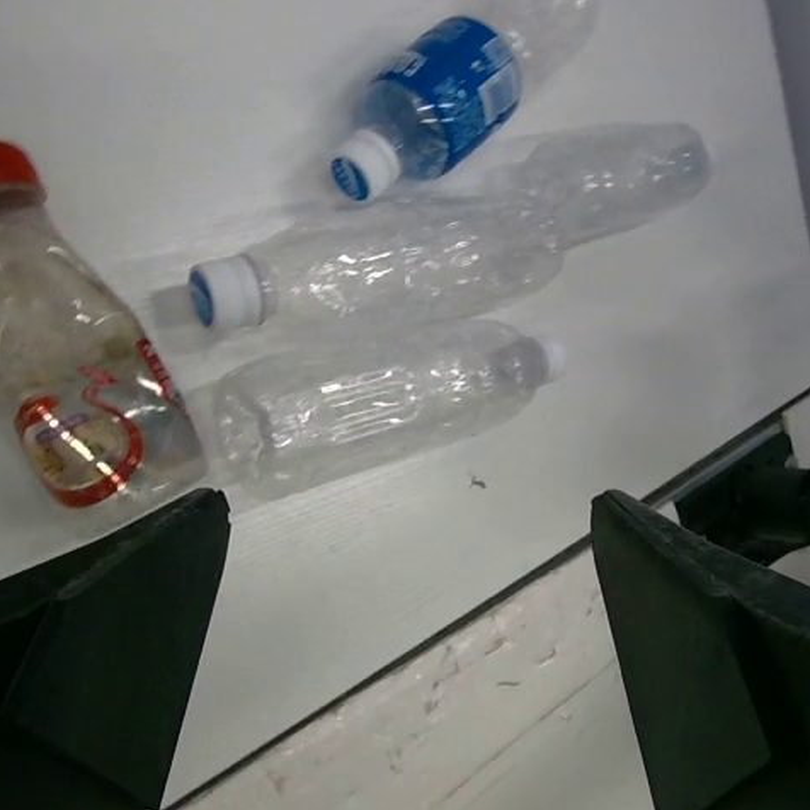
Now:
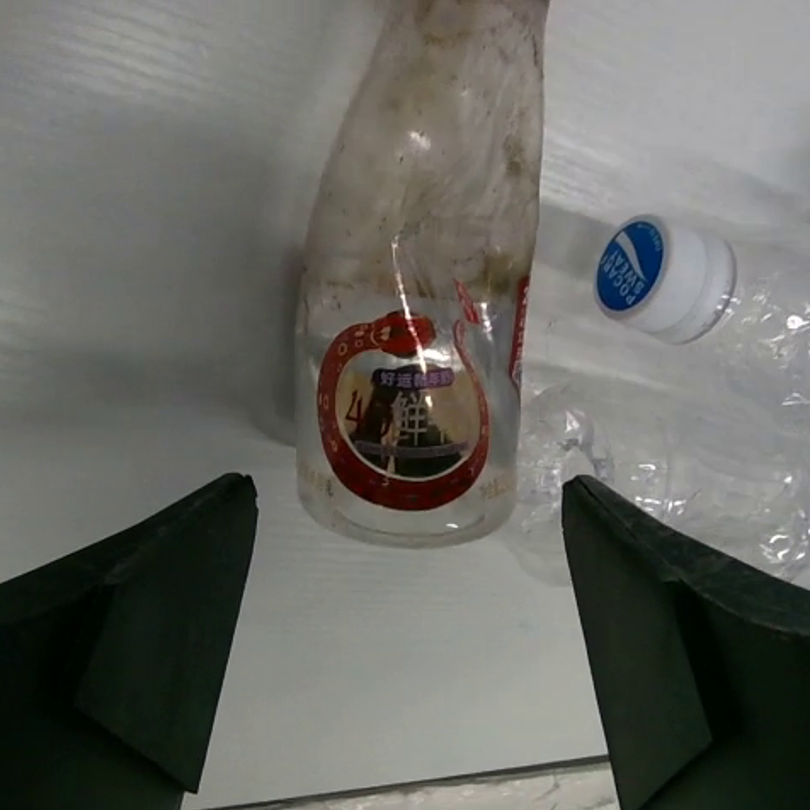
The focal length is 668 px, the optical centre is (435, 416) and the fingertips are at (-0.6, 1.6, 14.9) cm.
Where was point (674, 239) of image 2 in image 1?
[207, 273]
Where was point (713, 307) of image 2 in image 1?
[258, 293]
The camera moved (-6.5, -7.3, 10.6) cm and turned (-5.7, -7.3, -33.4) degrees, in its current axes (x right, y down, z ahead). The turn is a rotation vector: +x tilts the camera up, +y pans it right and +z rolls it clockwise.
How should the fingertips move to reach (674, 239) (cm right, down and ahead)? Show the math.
Match in image 1: (207, 273)
Lens distortion: small
With the camera's turn undone = (207, 273) rotated by (5.7, 7.3, 33.4) degrees = (423, 130)
Parallax in x = 423 - 674 = -251 px
Pixels from centre = 423 - 435 = -12 px
Depth = (focal length * move right - pixels from centre * move ahead) / parallax = (668 * (-6.5) - (-12) * 10.6) / (-251) = (-4342 - (-127.2)) / (-251) = -4214.8 / (-251) = 16.8 cm
Right of the camera = (x - centre x) * depth / focal length = (674 - 435) * 16.8 / 668 = 6.0 cm
Down from the camera = (y - centre y) * depth / focal length = (239 - 416) * 16.8 / 668 = -4.5 cm
Offset = (right, down, depth) - fingertips = (6.0, -4.5, 16.8) - (-0.6, 1.6, 14.9) = (6.6, -6.1, 1.9) cm
Between the fingers? no
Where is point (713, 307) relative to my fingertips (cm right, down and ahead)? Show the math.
Match in image 1: (258, 293)
Lens distortion: small
With the camera's turn undone = (258, 293) rotated by (5.7, 7.3, 33.4) degrees = (454, 174)
Parallax in x = 454 - 713 = -259 px
Pixels from centre = 454 - 435 = 19 px
Depth = (focal length * move right - pixels from centre * move ahead) / parallax = (668 * (-6.5) - 19 * 10.6) / (-259) = (-4342 - 201.4) / (-259) = -4543.4 / (-259) = 17.5 cm
Right of the camera = (x - centre x) * depth / focal length = (713 - 435) * 17.5 / 668 = 7.3 cm
Down from the camera = (y - centre y) * depth / focal length = (307 - 416) * 17.5 / 668 = -2.9 cm
Offset = (right, down, depth) - fingertips = (7.3, -2.9, 17.5) - (-0.6, 1.6, 14.9) = (7.9, -4.5, 2.6) cm
Between the fingers? no
